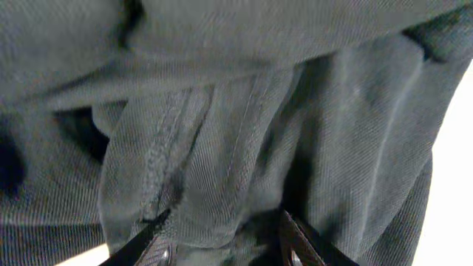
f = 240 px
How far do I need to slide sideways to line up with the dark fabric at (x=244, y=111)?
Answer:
right: 0.4 cm
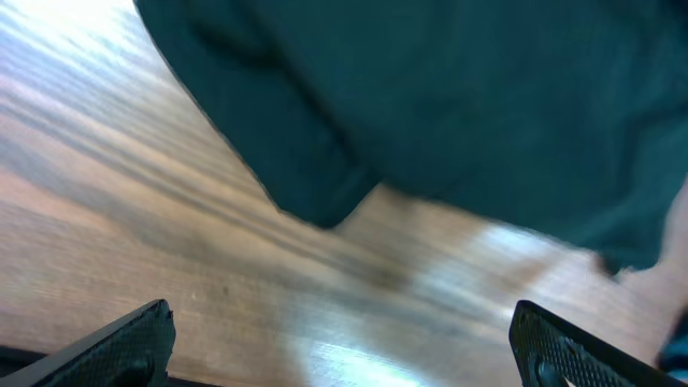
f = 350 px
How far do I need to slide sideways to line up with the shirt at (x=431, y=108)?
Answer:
right: 6.0 cm
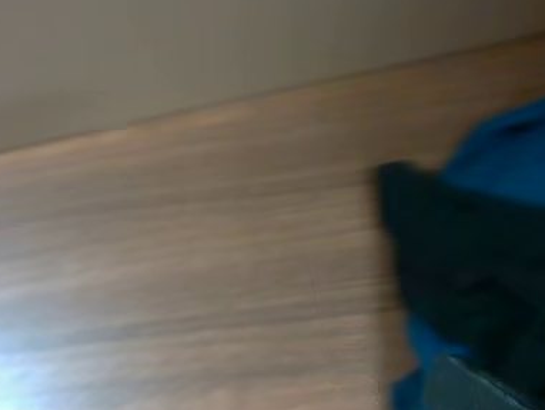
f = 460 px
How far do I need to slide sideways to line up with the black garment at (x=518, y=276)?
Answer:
right: 21.0 cm
